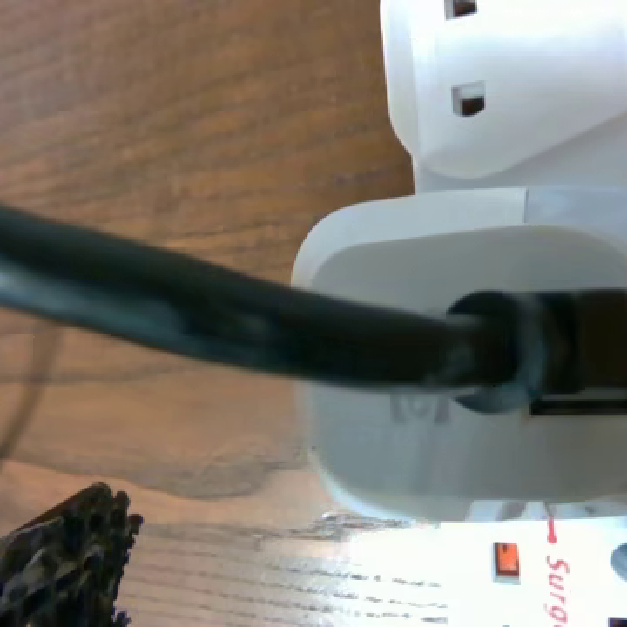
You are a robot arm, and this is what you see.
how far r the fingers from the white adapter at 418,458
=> Distance is 2.1 centimeters.
